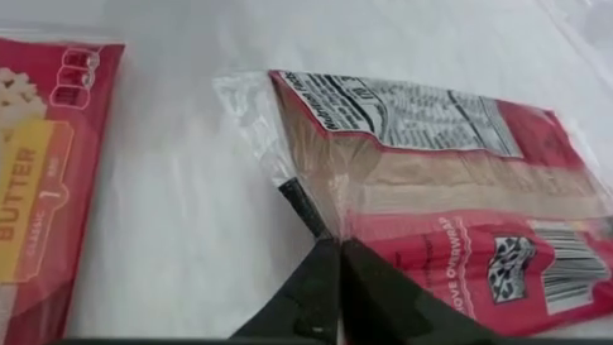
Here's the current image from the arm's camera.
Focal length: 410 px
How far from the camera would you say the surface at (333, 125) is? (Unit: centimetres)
13.8 cm
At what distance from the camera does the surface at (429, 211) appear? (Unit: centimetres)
13.7 cm
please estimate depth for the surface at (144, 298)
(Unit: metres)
0.138 m
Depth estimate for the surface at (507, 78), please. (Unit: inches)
8.9 in
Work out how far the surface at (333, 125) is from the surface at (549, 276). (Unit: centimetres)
9.3 cm
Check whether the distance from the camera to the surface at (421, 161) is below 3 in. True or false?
False
